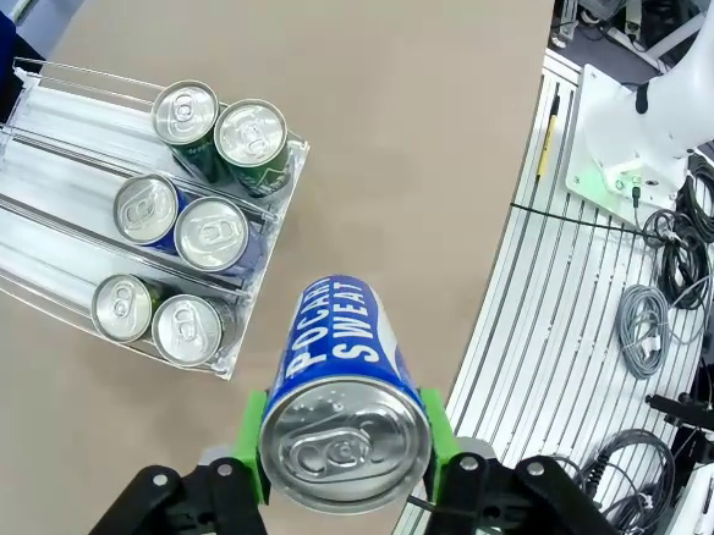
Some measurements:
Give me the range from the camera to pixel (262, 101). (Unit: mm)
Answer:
Approximately 296 millimeters.
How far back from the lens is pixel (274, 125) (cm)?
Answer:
29.9 centimeters, roughly.
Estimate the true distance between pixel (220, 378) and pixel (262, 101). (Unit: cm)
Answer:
I'd say 26.9 centimeters.
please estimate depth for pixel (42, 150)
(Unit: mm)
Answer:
It's about 401 millimeters away.
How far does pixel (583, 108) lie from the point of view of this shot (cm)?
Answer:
62.3 centimeters or so.
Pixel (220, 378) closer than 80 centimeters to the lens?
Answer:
Yes
